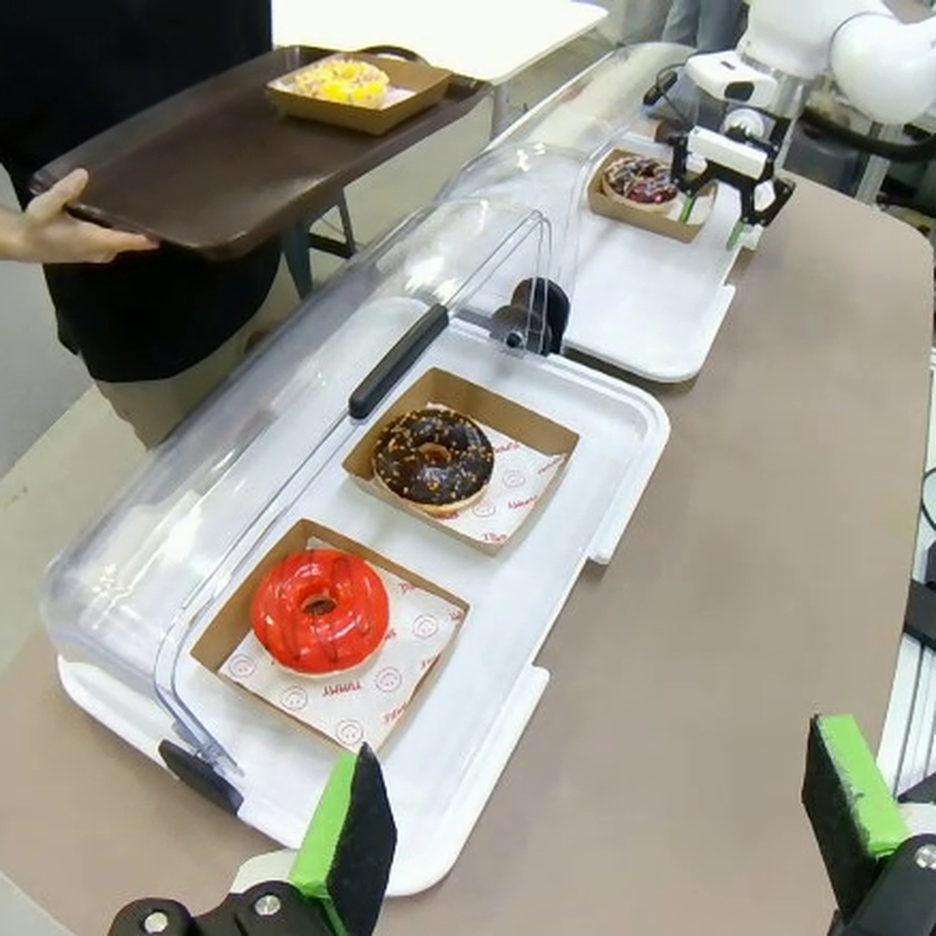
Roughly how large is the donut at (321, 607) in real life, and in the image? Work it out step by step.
Actual size ≈ 9.3 cm
Edge pixels: (251, 612), (387, 612)
Size in the image = 387 - 251 = 136 px
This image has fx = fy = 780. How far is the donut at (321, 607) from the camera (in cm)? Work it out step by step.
Depth = focal length · actual size / size in the image = 780 · 9.3 / 136 = 53.3 cm
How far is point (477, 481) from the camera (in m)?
0.588
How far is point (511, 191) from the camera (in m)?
0.562
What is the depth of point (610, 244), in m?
0.819
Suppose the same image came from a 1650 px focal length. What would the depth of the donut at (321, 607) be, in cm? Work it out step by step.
Depth = focal length · actual size / size in the image = 1650 · 9.3 / 136 = 112.8 cm
